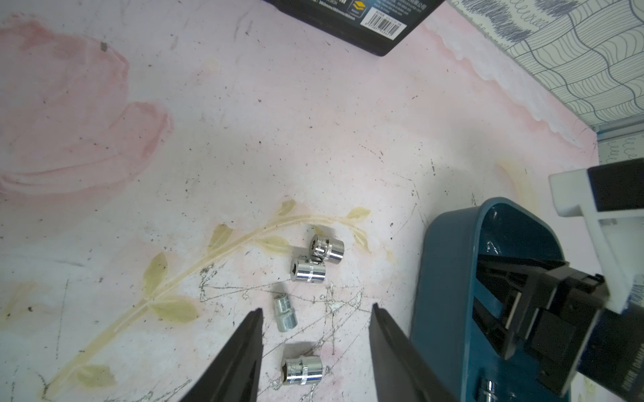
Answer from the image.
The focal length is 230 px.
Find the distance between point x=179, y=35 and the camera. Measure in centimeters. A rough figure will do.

18 cm

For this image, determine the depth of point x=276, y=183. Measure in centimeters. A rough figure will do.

20 cm

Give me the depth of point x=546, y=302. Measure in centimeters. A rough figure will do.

15 cm

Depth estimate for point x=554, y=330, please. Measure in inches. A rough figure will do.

6 in

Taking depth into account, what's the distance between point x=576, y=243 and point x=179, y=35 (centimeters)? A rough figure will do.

67 cm

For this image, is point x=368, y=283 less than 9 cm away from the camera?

No

